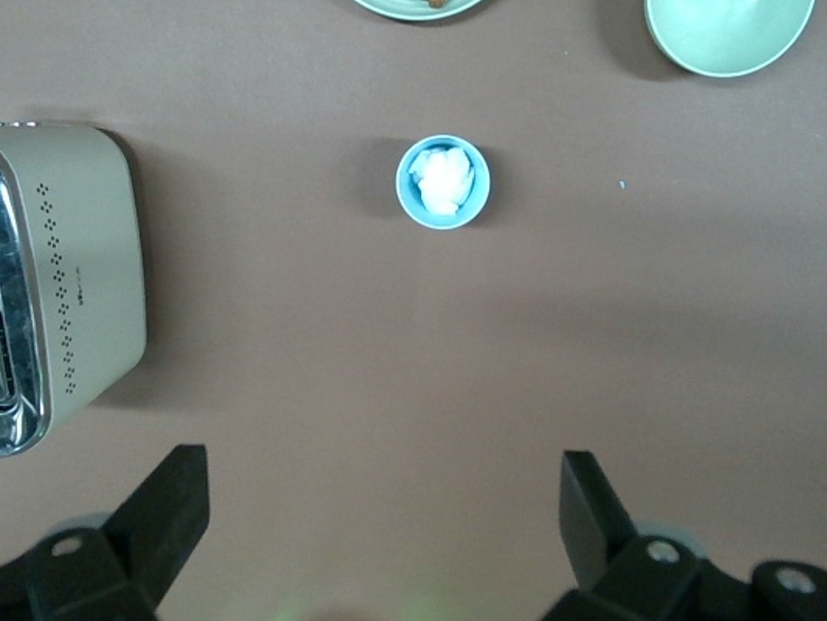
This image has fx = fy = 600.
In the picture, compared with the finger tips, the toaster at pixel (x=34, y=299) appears higher.
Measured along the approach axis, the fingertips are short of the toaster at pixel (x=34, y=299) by 11 in.
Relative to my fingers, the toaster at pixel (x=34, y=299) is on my left.
